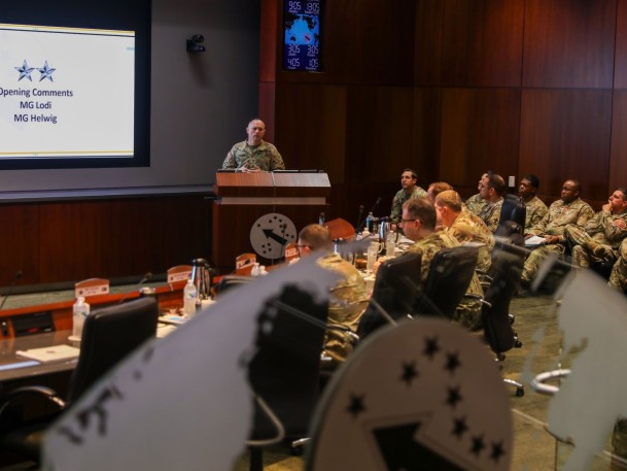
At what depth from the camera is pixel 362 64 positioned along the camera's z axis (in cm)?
1052

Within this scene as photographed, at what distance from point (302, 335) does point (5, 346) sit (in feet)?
10.8

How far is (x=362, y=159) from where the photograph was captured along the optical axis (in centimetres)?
1070

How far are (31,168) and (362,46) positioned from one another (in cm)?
383

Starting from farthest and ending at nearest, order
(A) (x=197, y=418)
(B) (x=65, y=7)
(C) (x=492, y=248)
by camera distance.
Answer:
1. (B) (x=65, y=7)
2. (C) (x=492, y=248)
3. (A) (x=197, y=418)

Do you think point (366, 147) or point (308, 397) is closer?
point (308, 397)

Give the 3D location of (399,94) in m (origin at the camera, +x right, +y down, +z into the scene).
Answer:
(0.98, -1.59, 10.98)

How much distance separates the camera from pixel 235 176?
7.71 m

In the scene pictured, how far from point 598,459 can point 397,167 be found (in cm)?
1005

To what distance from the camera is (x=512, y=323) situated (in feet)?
9.70

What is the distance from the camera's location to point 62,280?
27.8ft

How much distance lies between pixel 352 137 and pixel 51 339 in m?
6.88

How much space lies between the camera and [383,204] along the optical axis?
36.2 ft

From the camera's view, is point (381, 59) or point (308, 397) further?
point (381, 59)

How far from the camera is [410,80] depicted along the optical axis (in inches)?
436

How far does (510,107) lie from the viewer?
400 inches

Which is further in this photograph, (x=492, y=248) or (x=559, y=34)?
(x=559, y=34)

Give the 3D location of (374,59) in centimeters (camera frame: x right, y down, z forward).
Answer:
(66, -193, 1065)

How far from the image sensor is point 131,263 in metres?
8.84

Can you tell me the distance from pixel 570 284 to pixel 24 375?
2826mm

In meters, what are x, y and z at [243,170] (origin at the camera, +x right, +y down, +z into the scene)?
(-0.56, -0.52, 7.81)

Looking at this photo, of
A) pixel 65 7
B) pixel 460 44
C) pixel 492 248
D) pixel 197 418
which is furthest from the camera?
pixel 460 44

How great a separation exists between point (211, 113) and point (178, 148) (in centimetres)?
54
